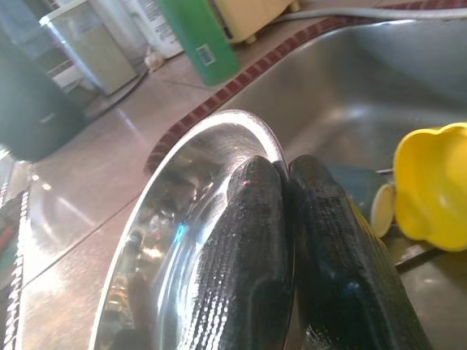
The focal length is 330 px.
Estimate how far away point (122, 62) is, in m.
0.775
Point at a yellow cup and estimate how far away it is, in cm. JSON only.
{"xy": [456, 177], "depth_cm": 29.2}
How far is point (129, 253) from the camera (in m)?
0.193
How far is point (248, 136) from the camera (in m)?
0.143
